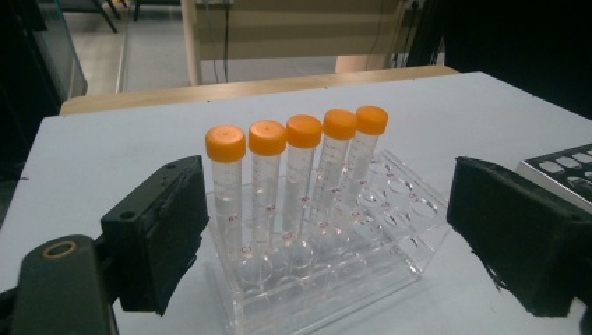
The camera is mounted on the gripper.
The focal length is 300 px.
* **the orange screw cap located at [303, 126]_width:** 20 mm
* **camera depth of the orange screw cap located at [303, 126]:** 173 mm
